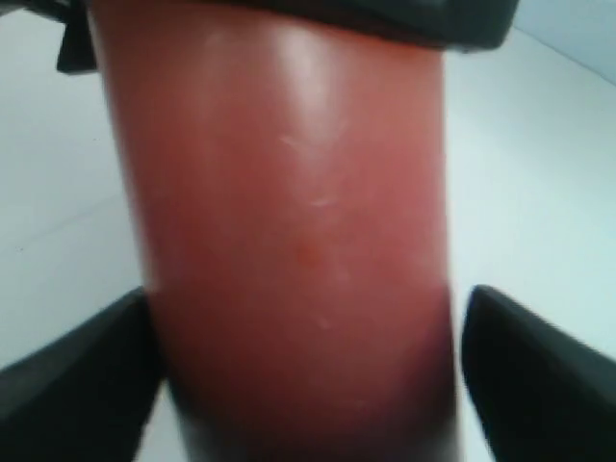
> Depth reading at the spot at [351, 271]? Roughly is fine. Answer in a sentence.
The depth of the spot at [351, 271] is 82 mm.
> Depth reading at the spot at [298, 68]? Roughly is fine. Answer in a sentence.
In this image, the depth of the spot at [298, 68] is roughly 73 mm.
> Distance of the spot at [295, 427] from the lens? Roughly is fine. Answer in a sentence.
In camera coordinates, the spot at [295, 427] has a depth of 86 mm.
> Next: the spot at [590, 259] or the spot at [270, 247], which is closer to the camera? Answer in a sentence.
Of the spot at [590, 259] and the spot at [270, 247], the shallower in depth is the spot at [270, 247].
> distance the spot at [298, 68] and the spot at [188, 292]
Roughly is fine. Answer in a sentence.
The distance of the spot at [298, 68] from the spot at [188, 292] is about 43 mm.
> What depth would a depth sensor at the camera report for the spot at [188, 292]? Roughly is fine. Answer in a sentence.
The estimated depth of the spot at [188, 292] from the camera is 85 mm.
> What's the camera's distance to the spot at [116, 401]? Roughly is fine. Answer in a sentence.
The spot at [116, 401] lies at roughly 87 mm from the camera.
